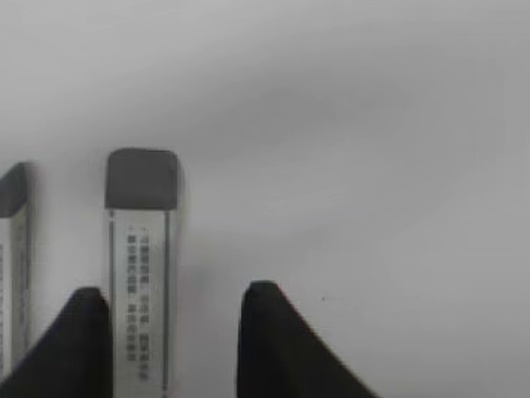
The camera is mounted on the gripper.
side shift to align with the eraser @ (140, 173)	7 mm to the left
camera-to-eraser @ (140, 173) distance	157 mm
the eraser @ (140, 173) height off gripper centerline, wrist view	11 mm up
